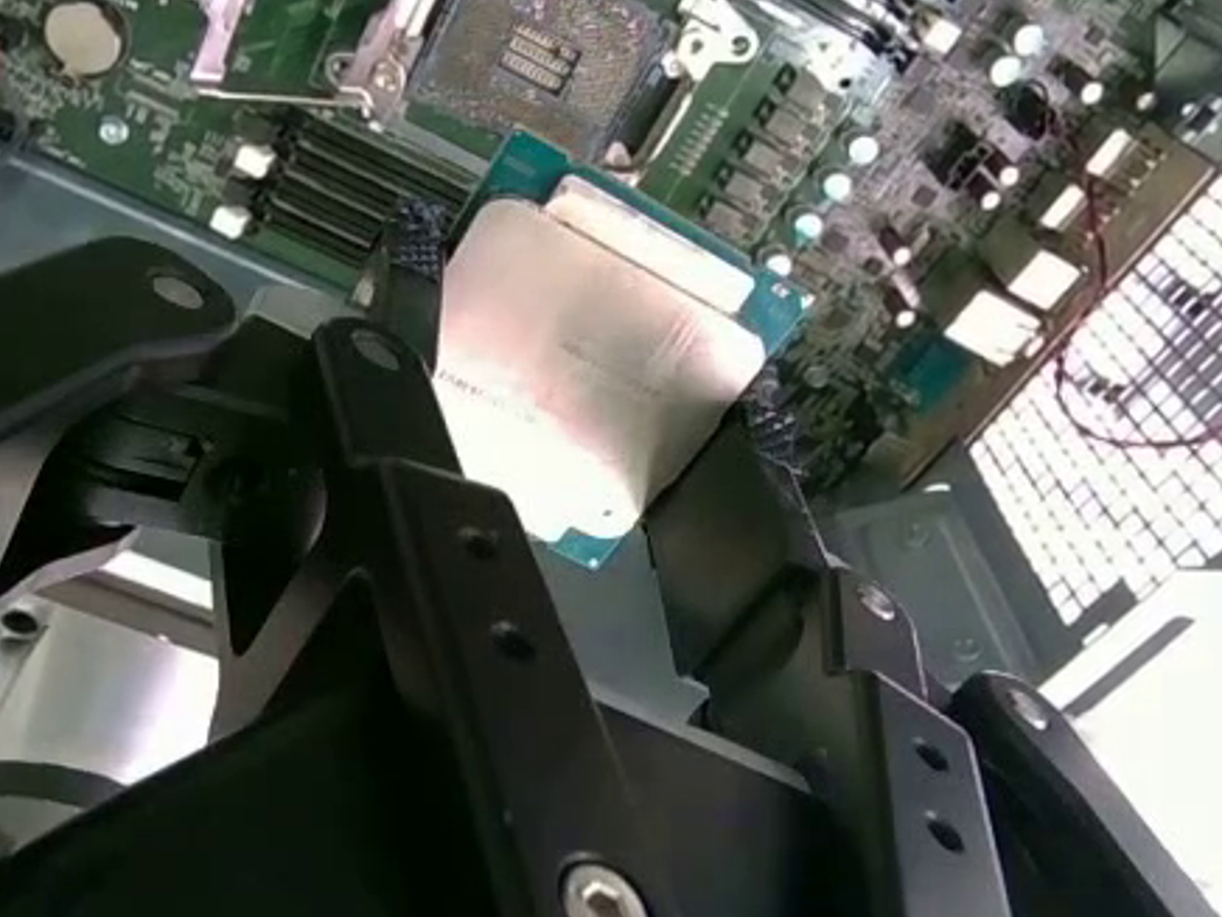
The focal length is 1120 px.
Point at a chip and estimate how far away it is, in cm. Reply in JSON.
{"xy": [542, 51], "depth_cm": 30.2}
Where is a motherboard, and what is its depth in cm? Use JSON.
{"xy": [842, 12], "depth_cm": 29.4}
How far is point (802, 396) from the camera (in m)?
0.366
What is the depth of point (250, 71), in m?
0.309
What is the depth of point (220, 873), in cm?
6.2
